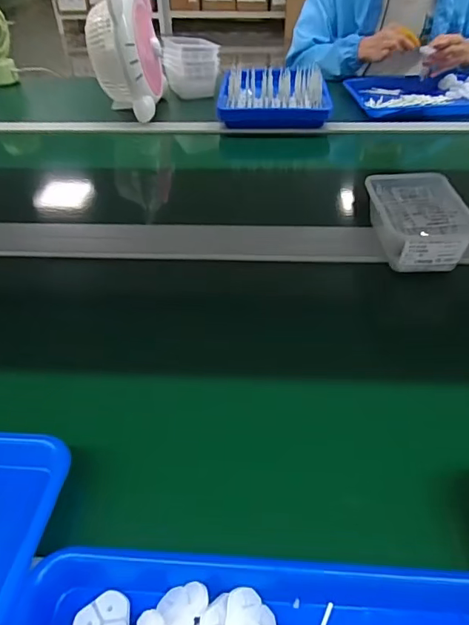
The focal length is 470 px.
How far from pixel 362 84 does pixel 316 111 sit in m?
0.351

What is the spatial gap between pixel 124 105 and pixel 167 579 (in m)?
1.024

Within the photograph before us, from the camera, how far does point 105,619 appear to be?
0.314 meters

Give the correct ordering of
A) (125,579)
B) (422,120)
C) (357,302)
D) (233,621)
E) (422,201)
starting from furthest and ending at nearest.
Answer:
(422,120) → (357,302) → (422,201) → (125,579) → (233,621)

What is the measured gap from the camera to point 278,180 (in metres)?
1.163

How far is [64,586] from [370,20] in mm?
1516

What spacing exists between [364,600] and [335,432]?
446mm

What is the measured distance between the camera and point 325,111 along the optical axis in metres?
0.997

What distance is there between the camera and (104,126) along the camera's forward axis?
102.6 centimetres

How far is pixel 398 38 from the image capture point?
1118mm

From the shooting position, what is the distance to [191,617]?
0.301 m

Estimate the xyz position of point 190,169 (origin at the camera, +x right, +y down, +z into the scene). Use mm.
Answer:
(-127, -408, 1342)

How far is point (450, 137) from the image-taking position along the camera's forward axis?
1.493 m

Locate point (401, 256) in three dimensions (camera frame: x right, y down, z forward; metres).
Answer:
(0.213, -0.072, 0.597)

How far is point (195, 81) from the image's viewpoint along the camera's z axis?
3.851 feet

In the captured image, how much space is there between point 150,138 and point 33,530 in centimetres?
94.2

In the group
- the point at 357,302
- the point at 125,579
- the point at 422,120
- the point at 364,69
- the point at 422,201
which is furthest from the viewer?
the point at 364,69

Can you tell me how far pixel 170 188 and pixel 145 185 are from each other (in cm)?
19.4

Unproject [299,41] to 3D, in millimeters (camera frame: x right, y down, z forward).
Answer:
(186, -773, 1329)

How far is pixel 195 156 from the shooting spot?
4.356 feet

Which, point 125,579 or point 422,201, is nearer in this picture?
point 125,579

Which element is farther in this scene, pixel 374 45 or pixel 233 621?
pixel 374 45

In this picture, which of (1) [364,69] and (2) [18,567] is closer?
(2) [18,567]
